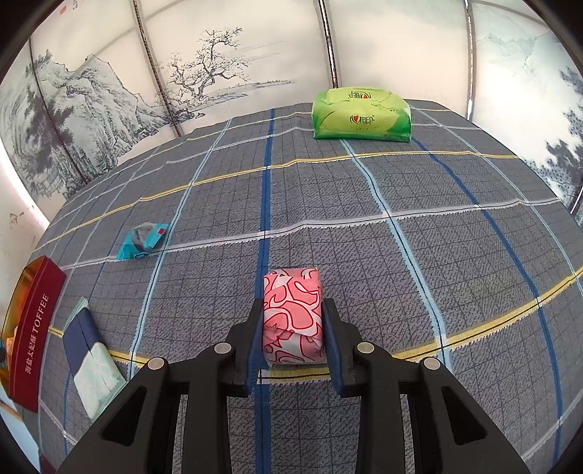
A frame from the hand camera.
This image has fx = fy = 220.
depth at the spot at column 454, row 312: 0.107 metres
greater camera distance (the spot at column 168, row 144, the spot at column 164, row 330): the spot at column 168, row 144
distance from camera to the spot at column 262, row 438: 0.085 metres
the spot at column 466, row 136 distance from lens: 0.259 metres
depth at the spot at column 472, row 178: 0.186 metres
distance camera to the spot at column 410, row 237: 0.152 metres
